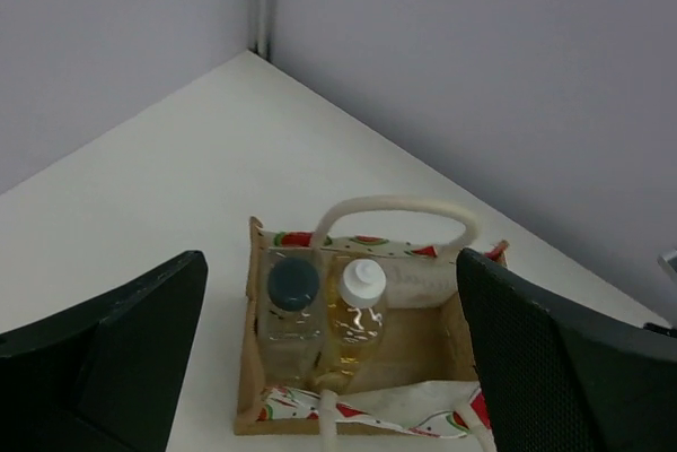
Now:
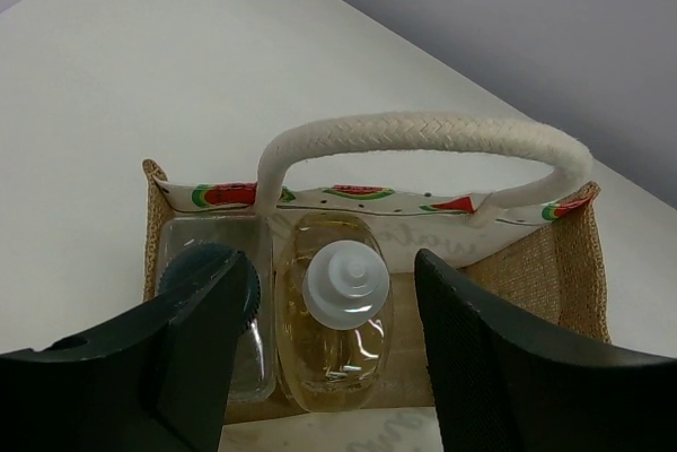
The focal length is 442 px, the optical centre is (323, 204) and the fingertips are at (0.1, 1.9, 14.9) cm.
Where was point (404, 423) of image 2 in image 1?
[396, 392]
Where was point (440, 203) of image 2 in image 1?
[416, 250]
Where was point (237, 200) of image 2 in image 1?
[298, 243]
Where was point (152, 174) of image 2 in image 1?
[255, 224]
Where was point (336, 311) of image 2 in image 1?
[360, 293]
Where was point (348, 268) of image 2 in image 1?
[366, 268]
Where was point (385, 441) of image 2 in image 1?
[383, 403]
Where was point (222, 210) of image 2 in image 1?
[291, 248]
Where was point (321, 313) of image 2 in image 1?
[349, 295]
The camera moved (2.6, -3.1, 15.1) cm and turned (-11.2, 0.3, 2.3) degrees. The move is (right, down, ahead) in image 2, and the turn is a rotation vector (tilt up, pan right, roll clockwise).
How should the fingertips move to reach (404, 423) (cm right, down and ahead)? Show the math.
In image 1: (396, 392)
Lens distortion: small
With the camera's turn undone = (396, 392) rotated by (11.2, -0.3, -2.3) degrees = (395, 294)
Shift in y = 294 - 423 = -129 px
Pixels from centre = 294 - 204 = 90 px
Depth = (focal length * move down - pixels from centre * move ahead) / shift = (442 * (-3.1) - 90 * 15.1) / (-129) = (-1370.2 - 1359) / (-129) = -2729.2 / (-129) = 21.2 cm
Right of the camera = (x - centre x) * depth / focal length = (404 - 323) * 21.2 / 442 = 3.9 cm
Down from the camera = (y - centre y) * depth / focal length = (423 - 204) * 21.2 / 442 = 10.5 cm
From the fingertips = (right, down, depth) - fingertips = (3.9, 10.5, 21.2) - (0.1, 1.9, 14.9) = (3.8, 8.6, 6.3) cm
Is that point where the fingertips would close? no
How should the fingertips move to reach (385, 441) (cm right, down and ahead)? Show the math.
In image 1: (383, 403)
Lens distortion: small
With the camera's turn undone = (383, 403) rotated by (11.2, -0.3, -2.3) degrees = (383, 304)
Shift in y = 304 - 441 = -137 px
Pixels from centre = 304 - 204 = 100 px
Depth = (focal length * move down - pixels from centre * move ahead) / shift = (442 * (-3.1) - 100 * 15.1) / (-137) = (-1370.2 - 1510) / (-137) = -2880.2 / (-137) = 21.0 cm
Right of the camera = (x - centre x) * depth / focal length = (385 - 323) * 21.0 / 442 = 2.9 cm
Down from the camera = (y - centre y) * depth / focal length = (441 - 204) * 21.0 / 442 = 11.3 cm
From the fingertips = (right, down, depth) - fingertips = (2.9, 11.3, 21.0) - (0.1, 1.9, 14.9) = (2.8, 9.4, 6.1) cm
Is that point where the fingertips would close? no
